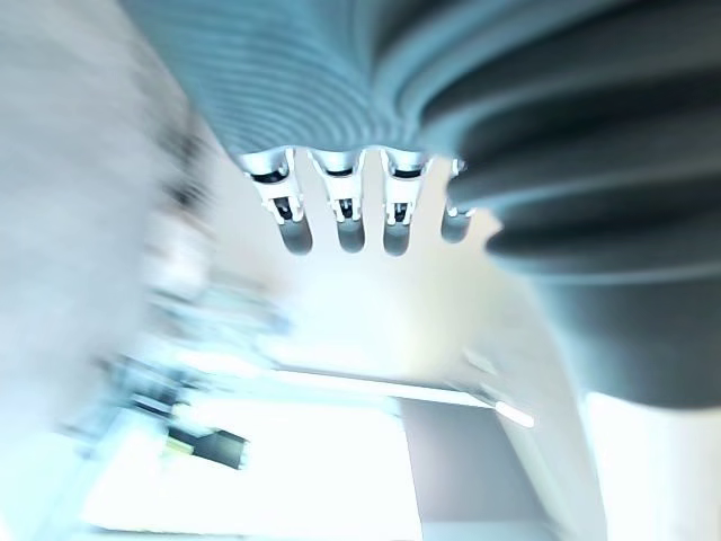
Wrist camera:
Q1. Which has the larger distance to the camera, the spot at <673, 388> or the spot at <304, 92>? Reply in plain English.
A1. The spot at <673, 388>, I'd say.

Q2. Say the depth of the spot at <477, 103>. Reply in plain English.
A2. Roughly 60 millimetres.

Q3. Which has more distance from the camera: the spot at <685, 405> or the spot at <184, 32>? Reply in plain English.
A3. It's the spot at <685, 405>.

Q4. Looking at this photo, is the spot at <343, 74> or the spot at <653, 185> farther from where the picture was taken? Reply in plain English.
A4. It would be the spot at <653, 185>.

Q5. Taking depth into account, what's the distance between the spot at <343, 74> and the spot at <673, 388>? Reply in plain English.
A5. They're about 153 millimetres apart.

